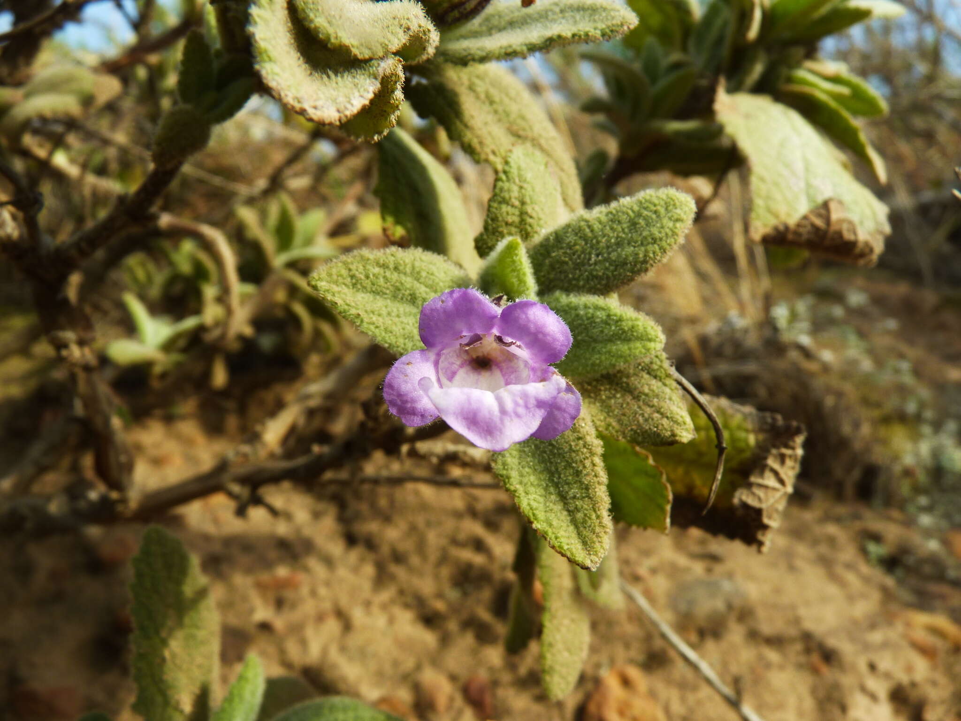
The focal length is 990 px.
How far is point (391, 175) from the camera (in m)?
0.160
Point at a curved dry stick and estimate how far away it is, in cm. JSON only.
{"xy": [713, 424], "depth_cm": 14.1}
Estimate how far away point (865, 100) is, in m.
0.187
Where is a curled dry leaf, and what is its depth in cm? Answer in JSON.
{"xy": [743, 472], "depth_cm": 15.8}
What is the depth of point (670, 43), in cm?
20.2
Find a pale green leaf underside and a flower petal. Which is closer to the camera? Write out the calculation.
Pale green leaf underside: pixel (494, 118), depth ≈ 15.4 cm
Flower petal: pixel (495, 410), depth ≈ 11.4 cm
Depths: 11.4 < 15.4
Closer: flower petal
